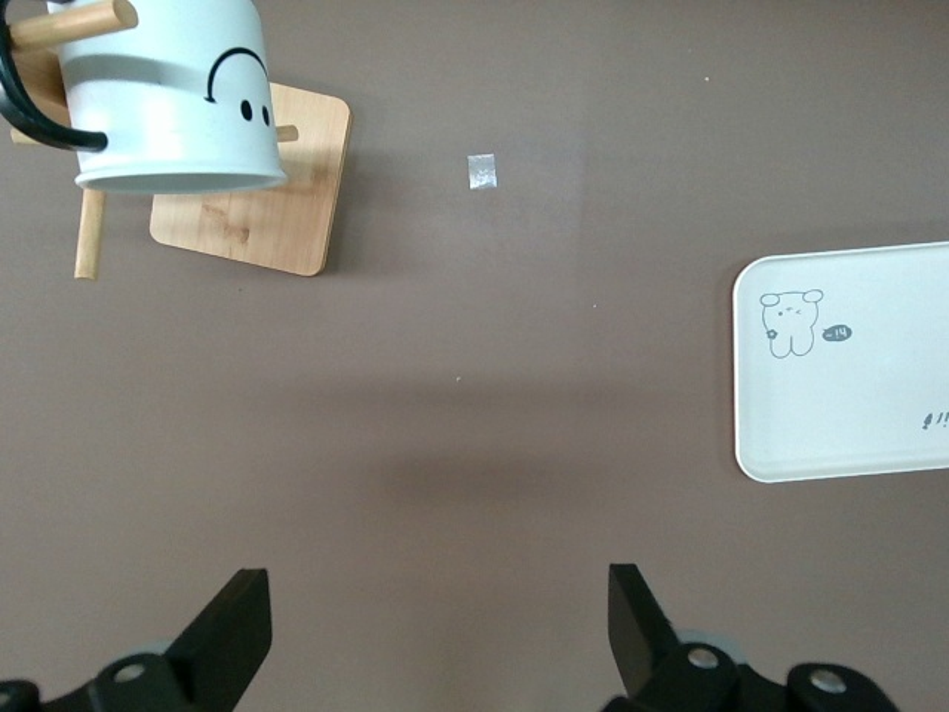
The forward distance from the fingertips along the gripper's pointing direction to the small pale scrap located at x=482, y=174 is 37.7 centimeters.
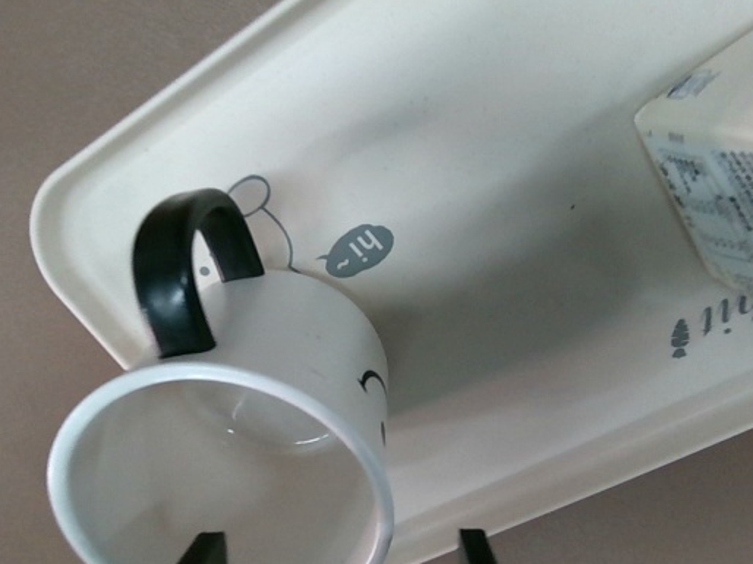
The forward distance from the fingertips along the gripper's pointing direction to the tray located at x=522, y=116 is 3.8 centimeters.
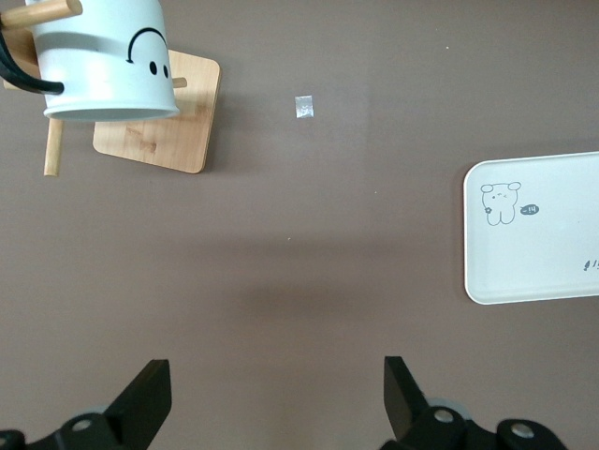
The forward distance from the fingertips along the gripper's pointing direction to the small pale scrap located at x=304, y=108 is 37.3 centimeters.
